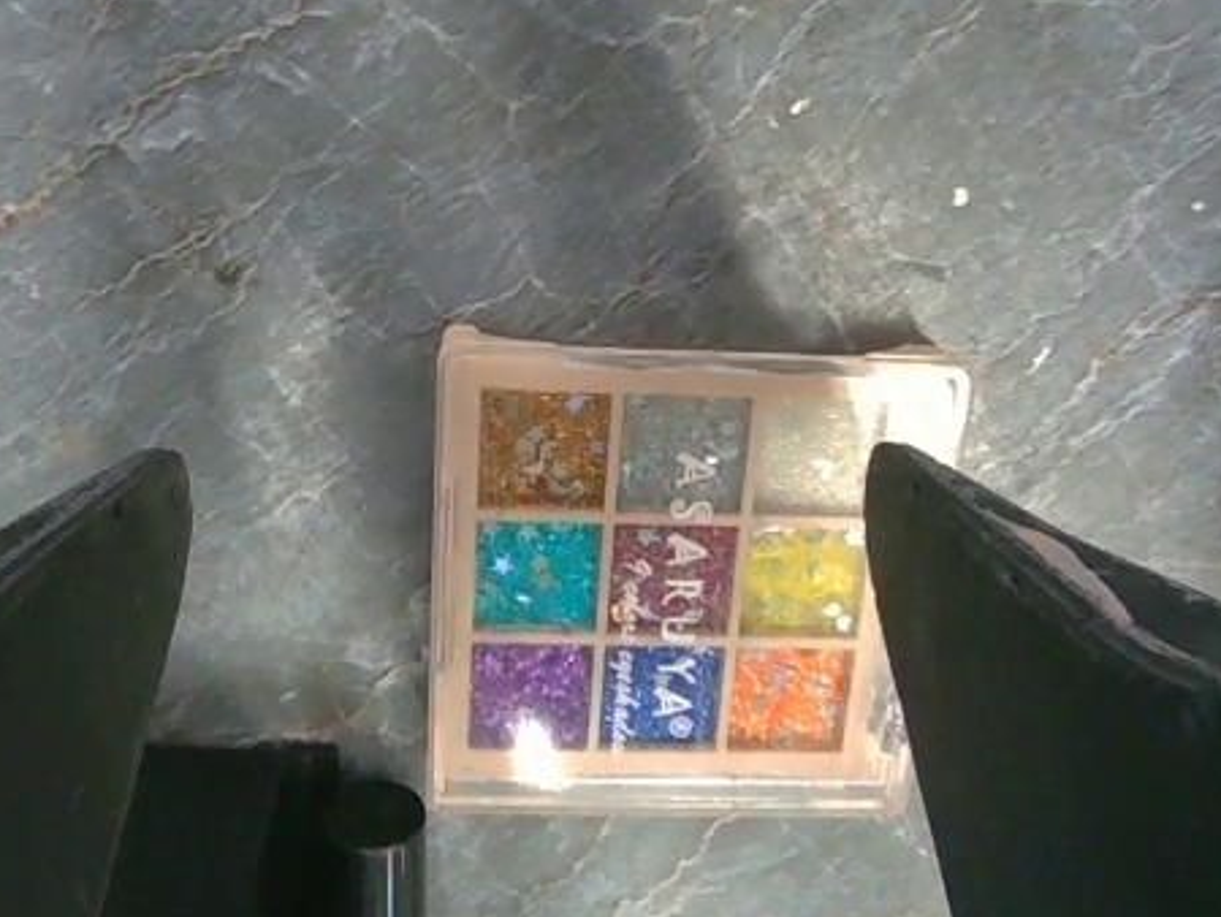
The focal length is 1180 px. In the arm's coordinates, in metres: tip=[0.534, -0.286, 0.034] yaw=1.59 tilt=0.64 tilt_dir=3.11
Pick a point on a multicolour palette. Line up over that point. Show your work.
Multicolour palette: at (687, 576)
Where the gripper would land: (519, 437)
Offset right in the picture ≈ 0.024 m
Offset up in the picture ≈ -0.021 m
Picture right, in the arm's axes = (cos(yaw), sin(yaw)) = (cos(1.59), sin(1.59)) = (-0.019, 1.000)
Picture up, in the arm's axes = (-sin(yaw), cos(yaw)) = (-1.000, -0.019)
Move = offset right × picture right + offset up × picture up = 0.024 × (-0.019, 1.000) + (-0.021) × (-1.000, -0.019) = (0.021, 0.024) m
New position = tip + move = (0.534, -0.286) + (0.021, 0.024) = (0.555, -0.262) m
Length of the move = √(0.021² + 0.024²) = 0.032 m
Already lined up (within 0.02 m)? 0.032 ≥ 0.02, so no
